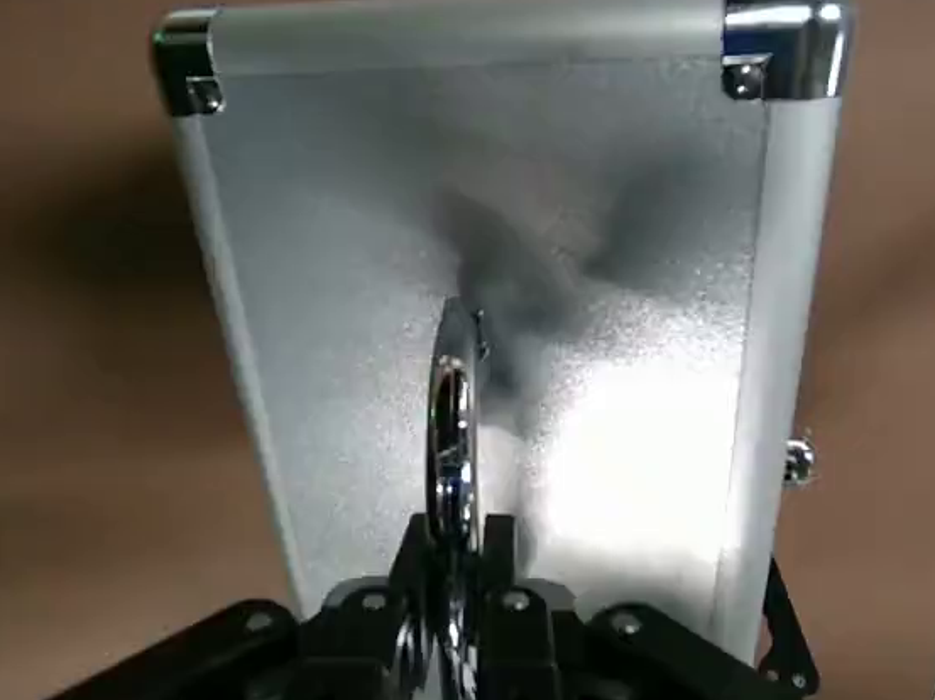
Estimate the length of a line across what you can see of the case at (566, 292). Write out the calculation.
Real span ≈ 15.8 cm
Opposite edges: (206, 255), (805, 318)
Span in the image = √((805 − 206)² + (318 − 255)²) = 602 px
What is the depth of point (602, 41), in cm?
13.9
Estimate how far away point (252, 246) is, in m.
0.175
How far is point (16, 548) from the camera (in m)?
0.387
